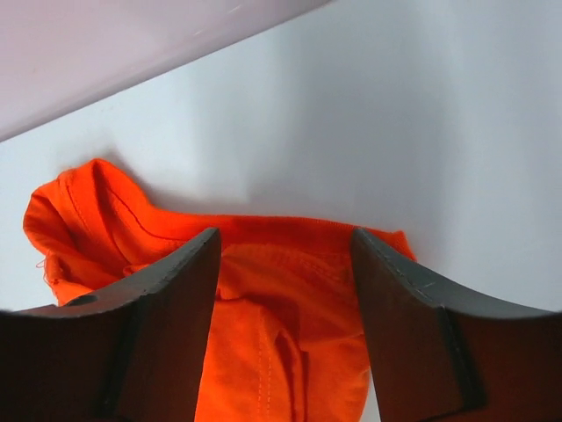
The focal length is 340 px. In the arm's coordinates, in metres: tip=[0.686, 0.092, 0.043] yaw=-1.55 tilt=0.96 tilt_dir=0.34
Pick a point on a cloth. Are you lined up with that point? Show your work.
Cloth: at (263, 291)
Spot straight below the gripper: (293, 249)
Offset right in the picture ≈ -0.013 m
Offset up in the picture ≈ -0.020 m
Picture right, in the arm's axes = (cos(yaw), sin(yaw)) = (cos(-1.55), sin(-1.55)) = (0.021, -1.000)
Picture up, in the arm's axes = (-sin(yaw), cos(yaw)) = (1.000, 0.021)
Move = offset right * picture right + offset up * picture up = -0.013 * (0.021, -1.000) + (-0.020) * (1.000, 0.021) = (-0.020, 0.013) m
Target = tip + move = (0.686, 0.092) + (-0.020, 0.013) = (0.666, 0.105) m
Length of the move = sqrt((-0.020)^2 + 0.013^2) = 0.024 m
Lined up (within 0.02 m)? 0.024 >= 0.02, so no
